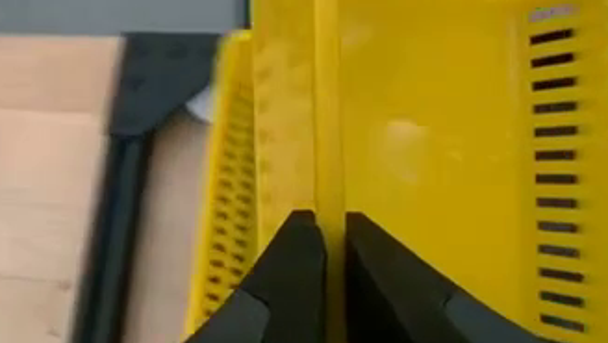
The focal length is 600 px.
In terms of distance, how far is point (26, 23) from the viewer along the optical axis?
4.180ft

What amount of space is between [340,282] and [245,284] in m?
0.023

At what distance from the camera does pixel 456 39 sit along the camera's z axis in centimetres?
18.8

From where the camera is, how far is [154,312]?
0.955 feet

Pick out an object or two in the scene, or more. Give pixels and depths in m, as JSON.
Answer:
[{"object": "yellow basket", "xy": [510, 78], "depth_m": 0.194}]

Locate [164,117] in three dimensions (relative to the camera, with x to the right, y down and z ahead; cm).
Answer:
(-7.2, -2.8, 30.2)

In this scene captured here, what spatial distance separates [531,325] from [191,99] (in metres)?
0.190

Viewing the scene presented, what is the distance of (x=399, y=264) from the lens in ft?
0.275

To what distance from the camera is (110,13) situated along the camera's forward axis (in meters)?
1.259

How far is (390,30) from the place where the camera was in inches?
7.08

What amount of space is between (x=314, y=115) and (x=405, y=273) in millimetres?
34

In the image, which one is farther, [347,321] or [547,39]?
[547,39]

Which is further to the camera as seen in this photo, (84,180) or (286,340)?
(84,180)

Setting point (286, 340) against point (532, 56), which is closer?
point (286, 340)

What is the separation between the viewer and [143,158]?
0.305m

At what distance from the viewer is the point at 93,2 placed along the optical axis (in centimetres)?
127.0

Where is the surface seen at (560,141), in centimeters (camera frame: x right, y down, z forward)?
(7.7, -0.9, 18.5)
